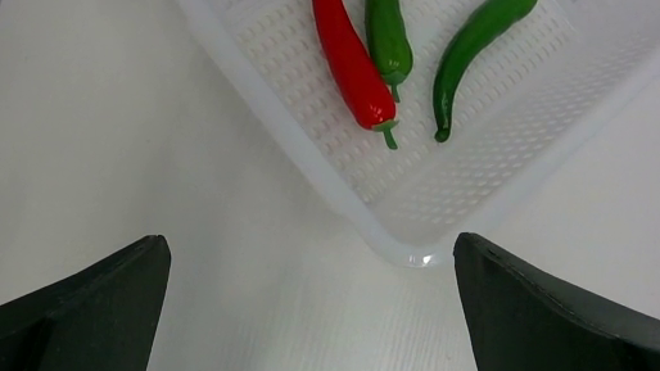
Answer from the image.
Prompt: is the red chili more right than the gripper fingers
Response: Yes

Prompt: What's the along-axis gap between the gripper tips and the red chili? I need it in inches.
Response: 8.1

